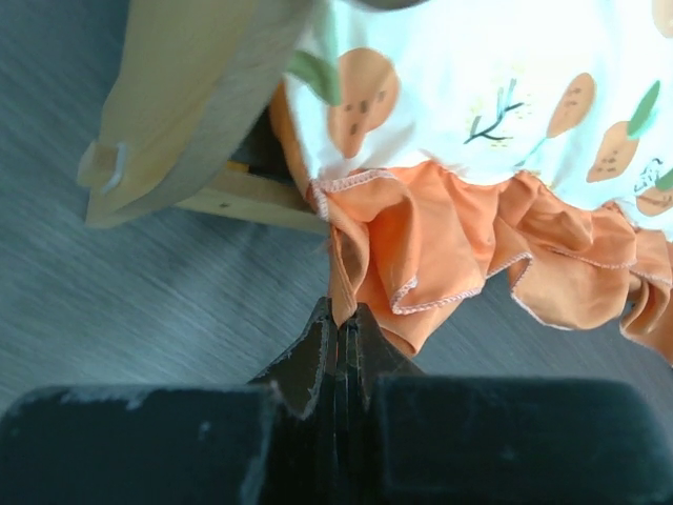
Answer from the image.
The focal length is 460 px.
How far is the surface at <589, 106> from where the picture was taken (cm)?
roughly 21.3 centimeters
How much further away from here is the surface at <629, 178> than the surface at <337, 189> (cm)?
roughly 10.4 centimeters
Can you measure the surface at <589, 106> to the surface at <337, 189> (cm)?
roughly 13.9 centimeters
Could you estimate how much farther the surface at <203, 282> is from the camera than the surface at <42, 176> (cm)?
roughly 4.5 centimeters
